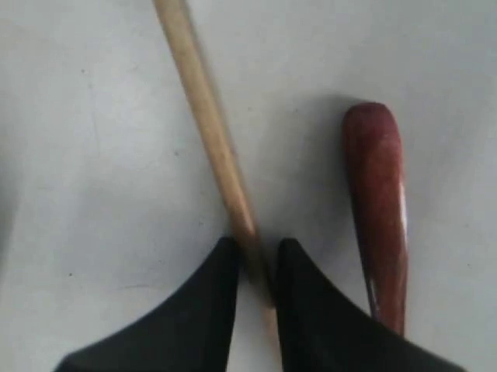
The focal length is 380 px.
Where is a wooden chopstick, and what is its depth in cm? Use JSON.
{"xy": [210, 132], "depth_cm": 11.2}
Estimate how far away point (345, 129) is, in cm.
10.9
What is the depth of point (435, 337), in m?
0.132
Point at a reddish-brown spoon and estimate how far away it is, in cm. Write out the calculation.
Position in the image: (379, 194)
Endpoints: (355, 223), (406, 215)
Span in the image = sqrt((406 - 355)^2 + (223 - 215)^2) = 52 px
Actual span ≈ 1.5 cm
Depth = focal length * actual span / span in the image = 380 * 1.5 / 52 = 11.0 cm
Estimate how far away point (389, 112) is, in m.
0.108
